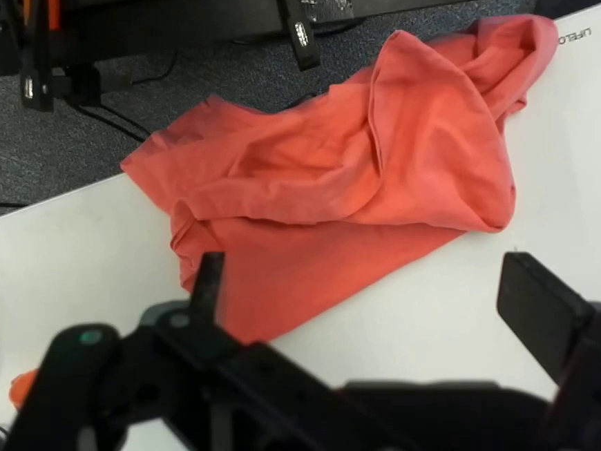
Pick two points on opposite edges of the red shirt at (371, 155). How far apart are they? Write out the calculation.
Actual size ≈ 38.3 cm
Endpoints: (173, 250), (539, 75)
Apparent size = √((539 − 173)² + (250 − 75)²) = 406 px
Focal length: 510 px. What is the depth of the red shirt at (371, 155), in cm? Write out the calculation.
Distance = focal length × actual size ÷ apparent size = 510 × 38.3 ÷ 406 = 48.1 cm
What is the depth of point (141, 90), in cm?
125.0
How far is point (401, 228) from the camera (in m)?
0.519
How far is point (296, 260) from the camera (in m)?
0.546
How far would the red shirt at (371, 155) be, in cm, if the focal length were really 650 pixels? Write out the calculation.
Distance = focal length × actual size ÷ apparent size = 650 × 38.3 ÷ 406 = 61.3 cm
